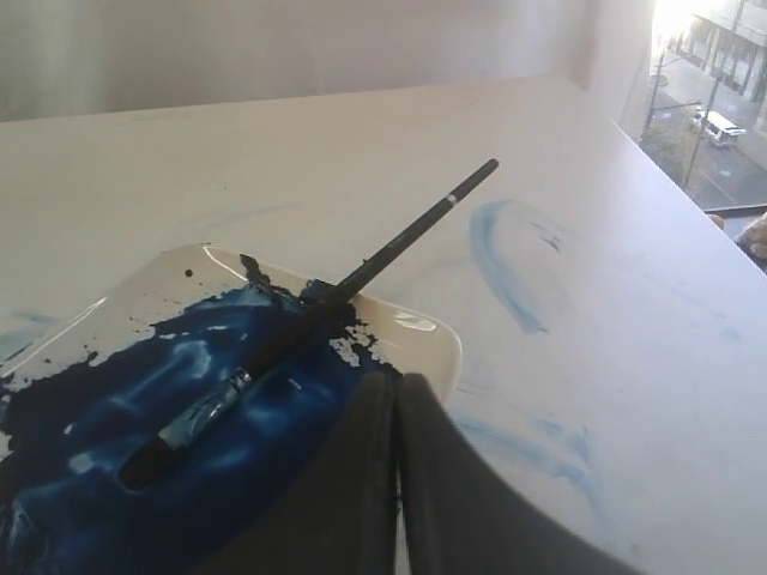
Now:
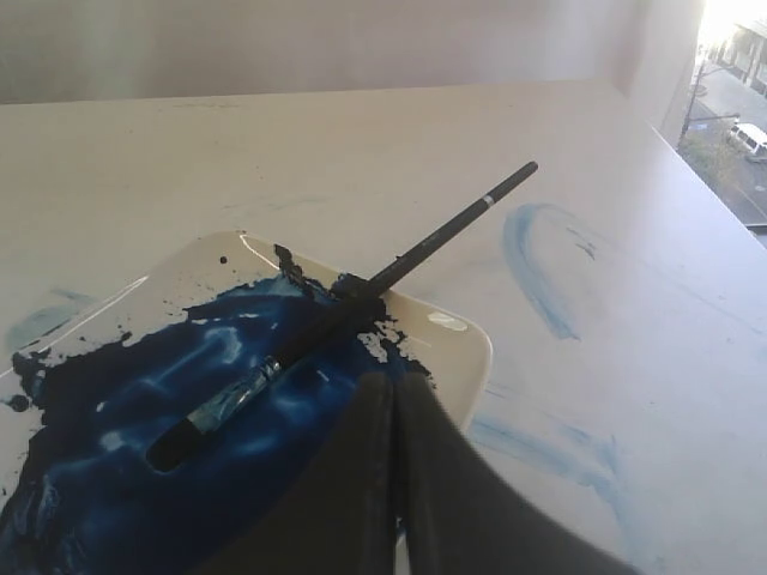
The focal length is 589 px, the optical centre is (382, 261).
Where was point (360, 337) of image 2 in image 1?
[331, 343]
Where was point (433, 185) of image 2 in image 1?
[398, 186]
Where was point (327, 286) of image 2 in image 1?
[296, 294]
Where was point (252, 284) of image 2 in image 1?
[219, 296]
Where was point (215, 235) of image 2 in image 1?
[179, 248]
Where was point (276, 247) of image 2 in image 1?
[242, 257]
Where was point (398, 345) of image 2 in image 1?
[369, 349]
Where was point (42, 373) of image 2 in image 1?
[7, 398]
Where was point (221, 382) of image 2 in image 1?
[191, 397]
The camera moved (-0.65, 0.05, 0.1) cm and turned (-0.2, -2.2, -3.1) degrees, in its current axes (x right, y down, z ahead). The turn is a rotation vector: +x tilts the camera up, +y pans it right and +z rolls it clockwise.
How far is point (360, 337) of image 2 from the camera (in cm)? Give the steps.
In image 1: (331, 343)
Lens distortion: small
With the camera's turn undone = (331, 343) rotated by (0.2, 2.2, 3.1) degrees = (349, 338)
Shift in x = 349 − 360 = -11 px
Pixels from centre = 349 − 382 = -33 px
Depth = (focal length × move right − pixels from centre × move ahead) ÷ shift = (589 × (-0.65) − (-33) × 0.1) ÷ (-11) = (-382.85 − (-3.3)) ÷ (-11) = -379.55 ÷ (-11) = 34.5 cm
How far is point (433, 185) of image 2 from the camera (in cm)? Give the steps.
In image 1: (398, 186)
Lens distortion: small
With the camera's turn undone = (398, 186) rotated by (0.2, 2.2, 3.1) degrees = (425, 185)
Shift in x = 425 − 433 = -8 px, too small to triangulate
Estimated depth ≈ 51.8 cm
